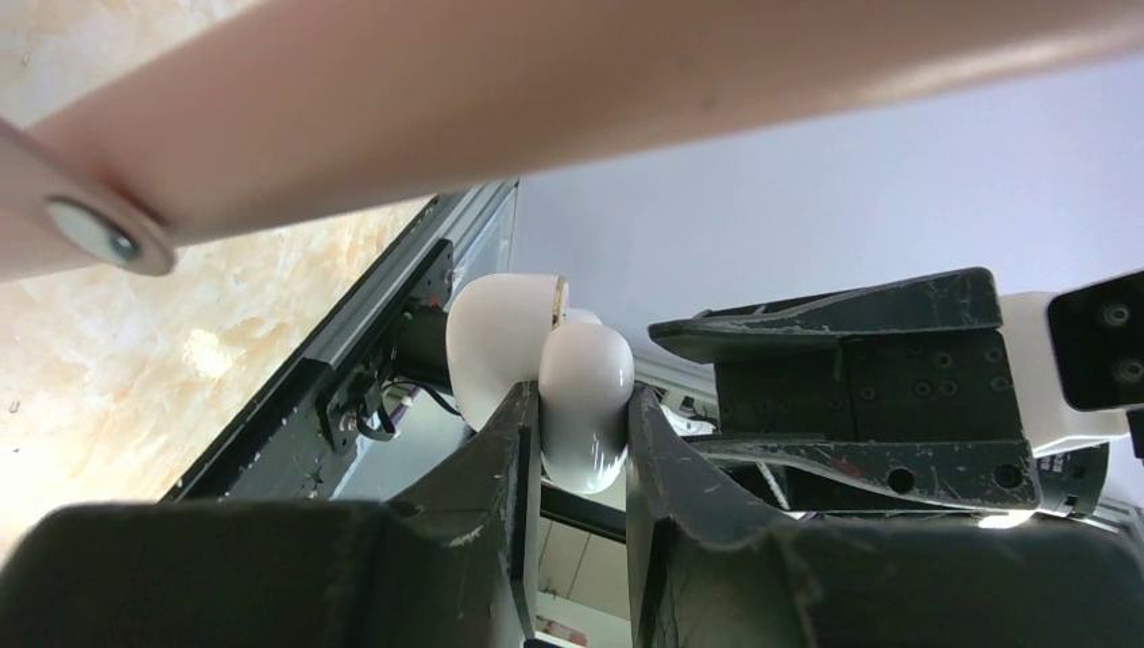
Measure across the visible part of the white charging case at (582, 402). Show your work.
Physical size ≈ 4.0 cm
Edges: (571, 490), (593, 322)
Apparent size = √((593 − 571)² + (490 − 322)²) = 169 px
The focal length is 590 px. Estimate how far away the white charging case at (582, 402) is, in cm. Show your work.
Distance from the camera = focal length × physical size ÷ apparent size = 590 × 4.0 ÷ 169 = 14.0 cm
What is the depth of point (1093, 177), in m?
0.54
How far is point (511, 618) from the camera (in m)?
0.09
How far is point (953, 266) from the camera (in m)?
0.64
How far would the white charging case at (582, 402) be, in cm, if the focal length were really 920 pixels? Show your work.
Distance from the camera = focal length × physical size ÷ apparent size = 920 × 4.0 ÷ 169 = 21.8 cm
